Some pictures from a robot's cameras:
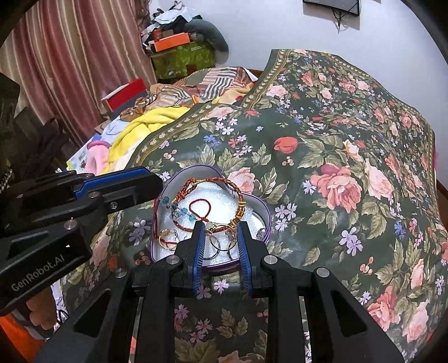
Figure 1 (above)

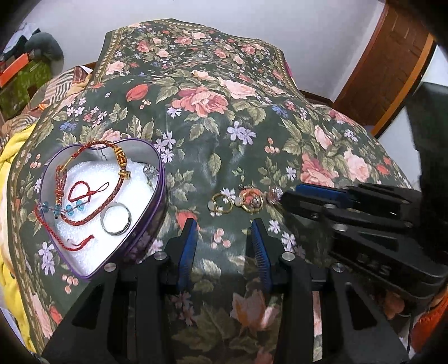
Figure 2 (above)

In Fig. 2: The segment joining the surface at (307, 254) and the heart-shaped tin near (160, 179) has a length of 13.5 centimetres.
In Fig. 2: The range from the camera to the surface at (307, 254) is 12.9 centimetres.
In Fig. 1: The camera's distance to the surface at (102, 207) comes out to 7.8 centimetres.
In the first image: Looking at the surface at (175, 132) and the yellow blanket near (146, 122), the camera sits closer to the surface at (175, 132).
